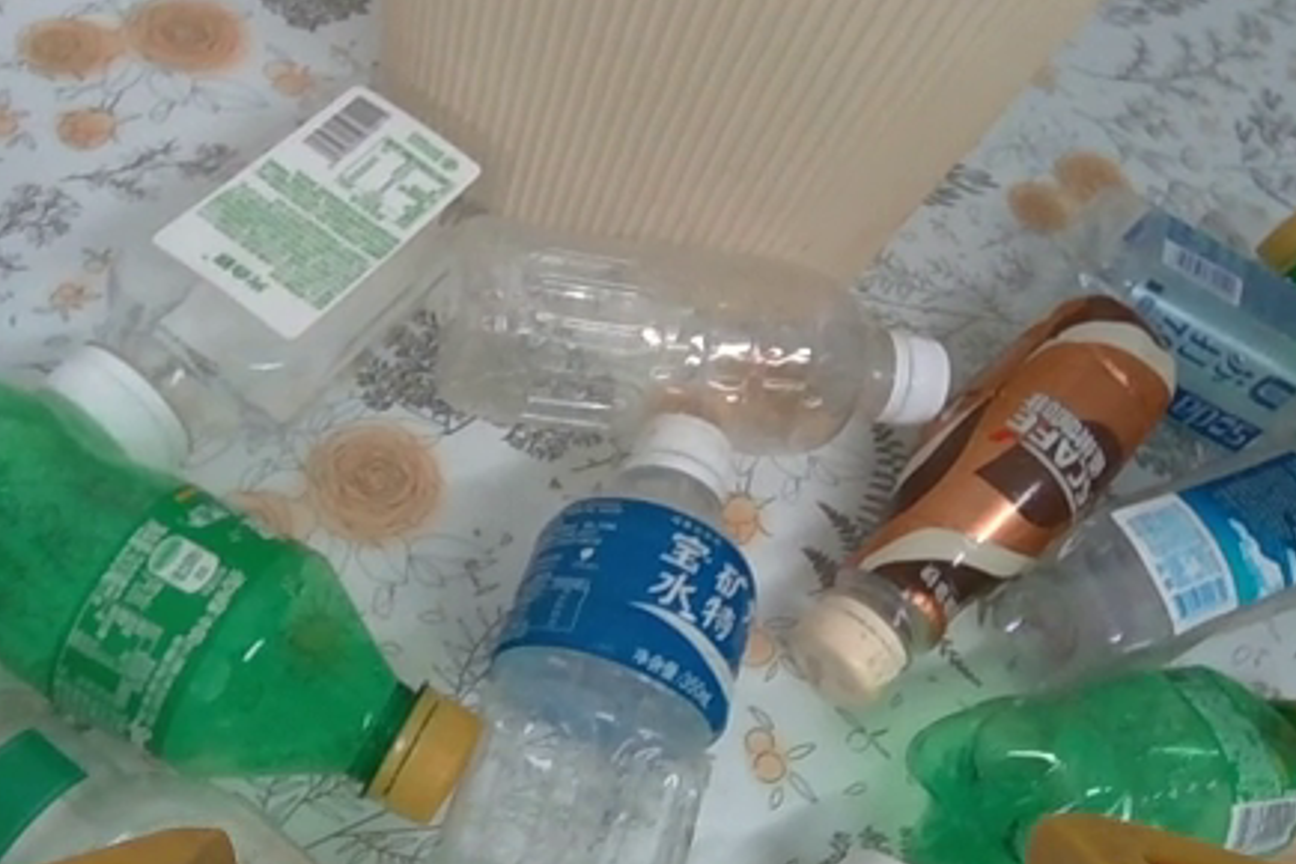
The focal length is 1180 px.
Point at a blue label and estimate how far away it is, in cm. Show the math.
Pixel: (636, 585)
Edge pixels: (532, 561), (747, 641)
Size in the image = sqrt((747 - 532)^2 + (641 - 561)^2) = 229 px
True size ≈ 6.0 cm
Distance = focal length * true size / size in the image = 1180 * 6.0 / 229 = 30.9 cm
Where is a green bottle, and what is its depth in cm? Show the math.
Pixel: (180, 630)
Edge pixels: (88, 723), (217, 501)
Size in the image = sqrt((217 - 88)^2 + (723 - 501)^2) = 257 px
True size ≈ 5.8 cm
Distance = focal length * true size / size in the image = 1180 * 5.8 / 257 = 26.6 cm
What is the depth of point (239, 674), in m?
0.27
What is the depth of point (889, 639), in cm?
34.3
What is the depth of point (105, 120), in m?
0.40
